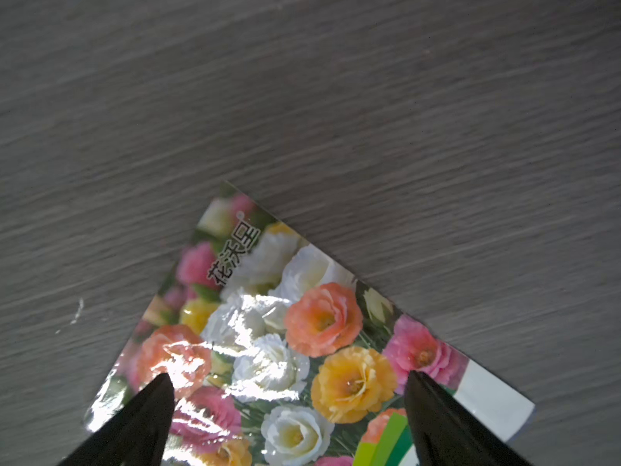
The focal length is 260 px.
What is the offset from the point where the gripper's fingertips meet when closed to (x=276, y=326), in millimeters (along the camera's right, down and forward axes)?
(-9, -15, 14)

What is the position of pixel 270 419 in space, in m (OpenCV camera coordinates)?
(-0.019, 0.079, 0.117)

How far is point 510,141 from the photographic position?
10.2 centimetres

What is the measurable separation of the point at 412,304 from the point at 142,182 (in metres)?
0.12

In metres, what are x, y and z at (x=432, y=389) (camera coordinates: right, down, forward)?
(0.038, 0.046, 0.084)

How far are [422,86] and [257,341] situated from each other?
112 millimetres

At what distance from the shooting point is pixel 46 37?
83 mm

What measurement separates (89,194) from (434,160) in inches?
5.14

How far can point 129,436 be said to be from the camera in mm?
60

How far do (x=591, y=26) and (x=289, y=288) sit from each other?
13.8 cm

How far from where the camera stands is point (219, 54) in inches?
3.49

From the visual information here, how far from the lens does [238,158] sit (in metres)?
0.10

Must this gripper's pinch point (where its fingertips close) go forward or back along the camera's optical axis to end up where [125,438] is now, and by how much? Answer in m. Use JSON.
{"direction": "back", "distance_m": 0.036}

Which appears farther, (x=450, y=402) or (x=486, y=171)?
(x=486, y=171)

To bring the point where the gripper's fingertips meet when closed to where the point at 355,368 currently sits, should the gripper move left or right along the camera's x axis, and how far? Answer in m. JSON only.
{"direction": "right", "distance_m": 0.024}

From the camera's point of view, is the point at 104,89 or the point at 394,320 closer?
the point at 104,89

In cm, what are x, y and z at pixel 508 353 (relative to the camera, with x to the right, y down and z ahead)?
(8.7, 5.0, 12.0)

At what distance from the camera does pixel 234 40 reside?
88 mm

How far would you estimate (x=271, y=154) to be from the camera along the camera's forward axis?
0.316ft

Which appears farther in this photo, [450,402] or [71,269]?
[71,269]

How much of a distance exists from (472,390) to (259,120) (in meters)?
0.14

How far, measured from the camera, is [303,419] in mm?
118

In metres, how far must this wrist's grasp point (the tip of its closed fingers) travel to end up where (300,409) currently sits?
0.03

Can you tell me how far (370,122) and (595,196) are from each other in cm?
9.4

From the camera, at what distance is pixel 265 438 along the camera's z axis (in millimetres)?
119
